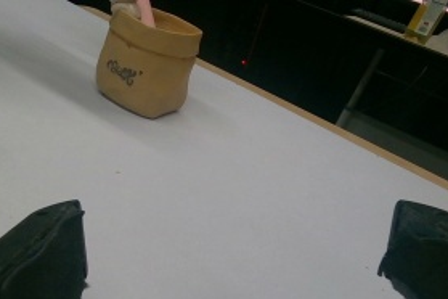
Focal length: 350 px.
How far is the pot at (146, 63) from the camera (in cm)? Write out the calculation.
Actual size ≈ 7.7 cm
Opposite edges: (103, 48), (189, 74)
Size in pixels = sqrt((189 - 103)^2 + (74 - 48)^2) = 90 px
Distance from the camera = focal length * actual size / size in pixels = 350 * 7.7 / 90 = 29.9 cm
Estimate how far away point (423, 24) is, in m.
1.072
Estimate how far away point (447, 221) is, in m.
0.078
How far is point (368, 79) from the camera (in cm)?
149.6
